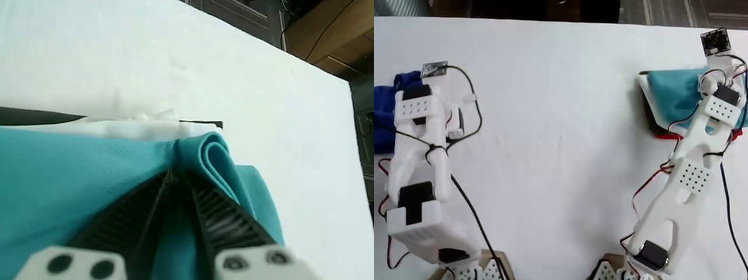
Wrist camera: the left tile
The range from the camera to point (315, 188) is 27.2 centimeters.
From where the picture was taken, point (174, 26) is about 24.0 centimeters away.
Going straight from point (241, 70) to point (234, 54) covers 1.8 centimeters.
